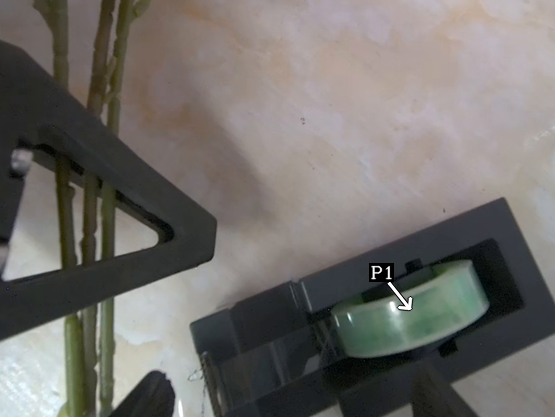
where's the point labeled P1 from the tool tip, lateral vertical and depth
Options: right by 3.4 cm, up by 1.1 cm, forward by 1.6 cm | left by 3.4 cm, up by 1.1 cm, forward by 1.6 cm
right by 3.4 cm, up by 1.1 cm, forward by 1.6 cm
